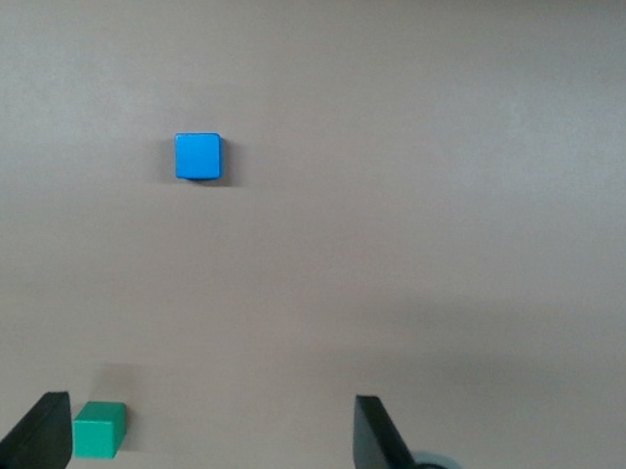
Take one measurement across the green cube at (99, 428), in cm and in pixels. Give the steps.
True size ≈ 6.6 cm
Edges: (99, 402), (99, 458)
Size in pixels = 458 - 402 = 56 px
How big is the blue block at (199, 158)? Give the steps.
True size ≈ 5.1 cm
Edges: (199, 133), (199, 179)
Size in pixels = 179 - 133 = 46 px
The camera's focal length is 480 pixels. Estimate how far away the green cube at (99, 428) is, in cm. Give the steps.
Distance from the camera = focal length · true size / size in pixels = 480 · 6.6 / 56 = 56.6 cm
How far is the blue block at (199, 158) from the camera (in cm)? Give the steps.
Distance from the camera = focal length · true size / size in pixels = 480 · 5.1 / 46 = 53.2 cm
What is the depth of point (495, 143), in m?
0.571
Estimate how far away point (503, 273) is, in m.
0.587
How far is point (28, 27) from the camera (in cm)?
56.7
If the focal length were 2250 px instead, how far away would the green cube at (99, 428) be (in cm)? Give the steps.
Distance from the camera = focal length · true size / size in pixels = 2250 · 6.6 / 56 = 265.2 cm
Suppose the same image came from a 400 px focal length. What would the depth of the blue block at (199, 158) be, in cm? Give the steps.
Distance from the camera = focal length · true size / size in pixels = 400 · 5.1 / 46 = 44.3 cm
